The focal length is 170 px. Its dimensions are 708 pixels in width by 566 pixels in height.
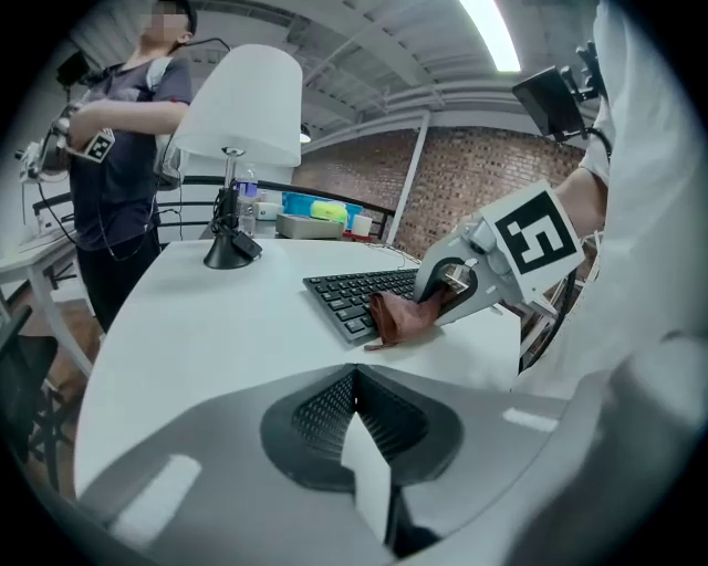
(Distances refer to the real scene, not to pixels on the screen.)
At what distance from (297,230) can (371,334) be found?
423mm

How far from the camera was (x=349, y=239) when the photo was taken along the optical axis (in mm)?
722

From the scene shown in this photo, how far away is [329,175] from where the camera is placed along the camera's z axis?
3702 millimetres

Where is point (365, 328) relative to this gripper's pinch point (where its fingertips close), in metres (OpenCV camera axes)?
(0.005, -0.001, 0.076)

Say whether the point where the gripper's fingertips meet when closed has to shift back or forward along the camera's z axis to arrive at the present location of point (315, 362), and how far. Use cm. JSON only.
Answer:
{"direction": "forward", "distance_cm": 3.6}

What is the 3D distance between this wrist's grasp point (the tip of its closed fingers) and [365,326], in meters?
0.079

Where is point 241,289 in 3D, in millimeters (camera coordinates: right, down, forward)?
(-162, 9, 214)

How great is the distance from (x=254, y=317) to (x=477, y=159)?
249.6 centimetres

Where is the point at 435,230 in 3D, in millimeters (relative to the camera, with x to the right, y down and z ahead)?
(1045, -679, 1981)

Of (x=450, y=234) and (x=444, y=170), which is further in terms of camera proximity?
(x=444, y=170)

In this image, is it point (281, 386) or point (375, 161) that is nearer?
point (281, 386)

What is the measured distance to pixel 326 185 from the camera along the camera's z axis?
3810mm

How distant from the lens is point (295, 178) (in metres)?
5.180

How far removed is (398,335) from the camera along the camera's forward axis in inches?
6.62

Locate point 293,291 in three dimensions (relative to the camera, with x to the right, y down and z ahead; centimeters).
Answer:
(-9.1, 1.3, 24.3)

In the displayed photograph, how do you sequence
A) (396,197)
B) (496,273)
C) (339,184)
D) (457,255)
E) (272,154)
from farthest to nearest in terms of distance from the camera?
(339,184) → (396,197) → (272,154) → (457,255) → (496,273)

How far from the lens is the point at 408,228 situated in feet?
7.451

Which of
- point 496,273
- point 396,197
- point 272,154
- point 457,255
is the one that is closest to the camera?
point 496,273

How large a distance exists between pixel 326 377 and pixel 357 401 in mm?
36

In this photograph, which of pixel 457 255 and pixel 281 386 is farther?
pixel 457 255

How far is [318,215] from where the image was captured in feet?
1.949

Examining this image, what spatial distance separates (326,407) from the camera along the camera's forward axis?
72 millimetres

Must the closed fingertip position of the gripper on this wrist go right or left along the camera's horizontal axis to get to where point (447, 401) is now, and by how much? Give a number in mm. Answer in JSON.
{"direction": "right", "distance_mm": 32}

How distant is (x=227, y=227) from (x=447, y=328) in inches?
16.06

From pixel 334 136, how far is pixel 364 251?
4530 mm

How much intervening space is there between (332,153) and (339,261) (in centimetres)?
451.3

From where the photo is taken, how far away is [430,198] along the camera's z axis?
6.422 ft
